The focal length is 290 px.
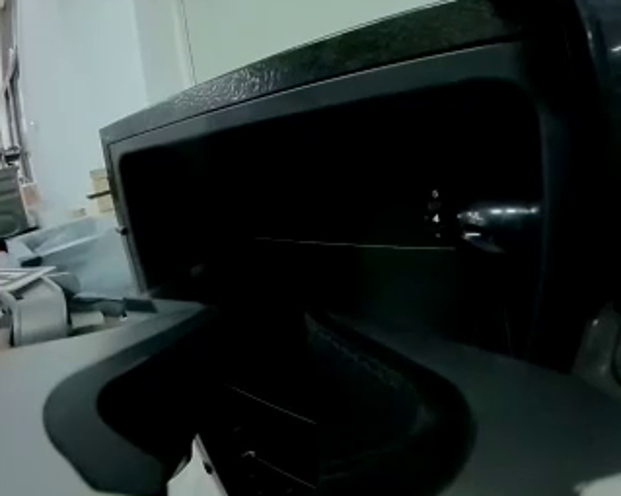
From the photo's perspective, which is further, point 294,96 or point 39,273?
point 39,273

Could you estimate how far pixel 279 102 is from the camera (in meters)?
0.125

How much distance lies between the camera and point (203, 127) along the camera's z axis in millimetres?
156

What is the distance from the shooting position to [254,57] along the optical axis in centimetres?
76.0

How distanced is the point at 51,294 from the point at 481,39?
8.89 inches

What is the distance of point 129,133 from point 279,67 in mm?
161

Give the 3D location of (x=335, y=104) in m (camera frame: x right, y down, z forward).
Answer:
(0.012, -0.059, 0.113)

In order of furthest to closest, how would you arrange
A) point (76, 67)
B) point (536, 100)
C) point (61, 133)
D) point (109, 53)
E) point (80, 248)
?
point (61, 133)
point (76, 67)
point (109, 53)
point (80, 248)
point (536, 100)

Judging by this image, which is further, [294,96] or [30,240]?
[30,240]

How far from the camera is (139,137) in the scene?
195 millimetres

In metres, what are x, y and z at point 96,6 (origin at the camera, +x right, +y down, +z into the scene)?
(-0.900, -0.976, 0.759)

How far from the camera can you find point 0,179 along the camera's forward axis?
1.206 metres

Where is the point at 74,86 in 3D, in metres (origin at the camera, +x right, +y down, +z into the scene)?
(-1.193, -0.760, 1.043)

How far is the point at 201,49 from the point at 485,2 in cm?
108.9

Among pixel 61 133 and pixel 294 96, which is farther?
pixel 61 133

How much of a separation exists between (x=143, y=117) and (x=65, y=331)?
0.516 ft

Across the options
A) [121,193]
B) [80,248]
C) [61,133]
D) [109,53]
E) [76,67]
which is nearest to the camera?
[121,193]

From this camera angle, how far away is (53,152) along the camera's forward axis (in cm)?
147.0

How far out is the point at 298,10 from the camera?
2.075 feet

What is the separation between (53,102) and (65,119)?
253 millimetres

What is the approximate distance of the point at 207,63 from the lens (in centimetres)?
85.8

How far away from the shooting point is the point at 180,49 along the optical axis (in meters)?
0.862

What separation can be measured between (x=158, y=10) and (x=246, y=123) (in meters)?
1.112
